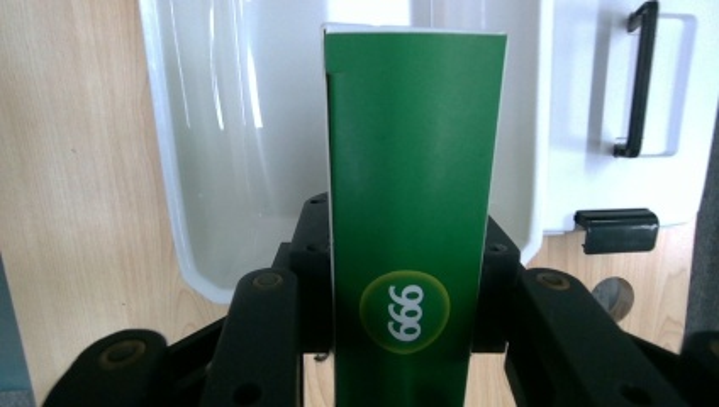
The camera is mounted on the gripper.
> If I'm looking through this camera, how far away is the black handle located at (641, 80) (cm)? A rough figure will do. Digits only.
25
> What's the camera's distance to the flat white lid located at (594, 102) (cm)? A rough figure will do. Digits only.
28
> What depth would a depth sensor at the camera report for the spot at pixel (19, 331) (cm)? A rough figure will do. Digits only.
29
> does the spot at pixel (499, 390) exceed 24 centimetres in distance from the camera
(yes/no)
Yes
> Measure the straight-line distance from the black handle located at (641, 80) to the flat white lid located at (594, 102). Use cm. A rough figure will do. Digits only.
4
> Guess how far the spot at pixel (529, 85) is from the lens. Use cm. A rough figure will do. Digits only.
18
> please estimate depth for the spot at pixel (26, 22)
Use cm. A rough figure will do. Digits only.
25
